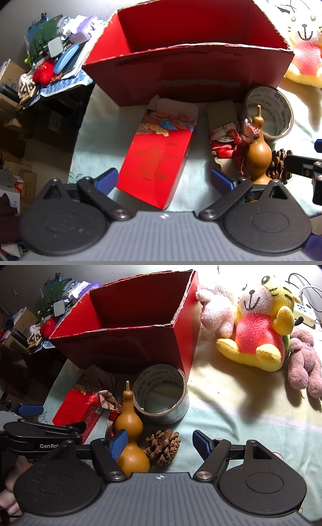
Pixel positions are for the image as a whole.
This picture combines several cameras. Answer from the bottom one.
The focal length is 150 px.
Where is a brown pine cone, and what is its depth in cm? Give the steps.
Location: (163, 445)
Edges: (145, 439), (177, 452)
Size in pixels = √((177 - 145)² + (452 - 439)²) = 35 px
Real size ≈ 4.6 cm
Depth = focal length · real size / size in pixels = 150 · 4.6 / 35 = 19.7 cm
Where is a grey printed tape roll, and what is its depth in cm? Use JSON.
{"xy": [163, 401], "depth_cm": 25.9}
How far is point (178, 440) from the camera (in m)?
0.204
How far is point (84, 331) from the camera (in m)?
0.348
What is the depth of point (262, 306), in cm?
15.2
